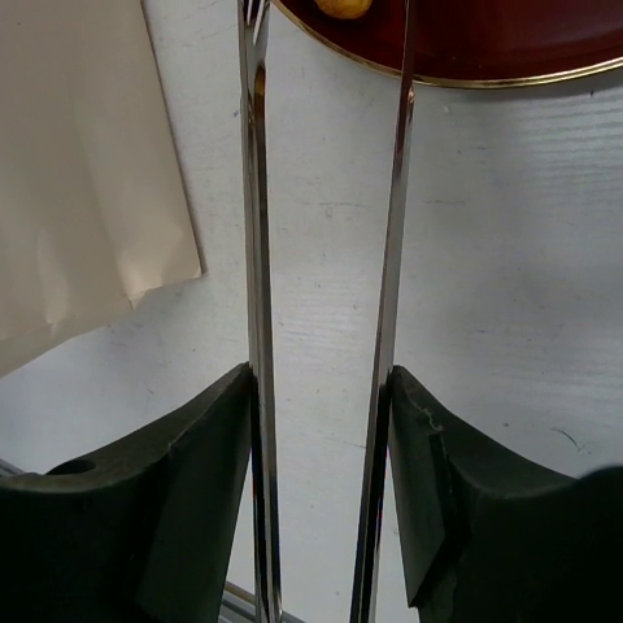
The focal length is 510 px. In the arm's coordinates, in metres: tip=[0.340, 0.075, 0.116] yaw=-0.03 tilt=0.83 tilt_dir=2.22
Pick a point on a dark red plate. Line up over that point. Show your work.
Dark red plate: at (476, 44)
Spot straight below the gripper: (457, 306)
Offset right in the image ≈ 0.005 m
Offset up in the image ≈ 0.105 m
Image right, in the arm's axes = (cos(yaw), sin(yaw)) = (cos(-0.03), sin(-0.03)) = (1.000, -0.030)
Image up, in the arm's axes = (-sin(yaw), cos(yaw)) = (0.030, 1.000)
Move = offset right * image right + offset up * image up = 0.005 * (1.000, -0.030) + 0.105 * (0.030, 1.000) = (0.008, 0.105) m
New position = tip + move = (0.340, 0.075) + (0.008, 0.105) = (0.348, 0.180) m
Distance to move = sqrt(0.008^2 + 0.105^2) = 0.105 m
Lined up to begin with (within 0.02 m)? 0.105 >= 0.02, so no
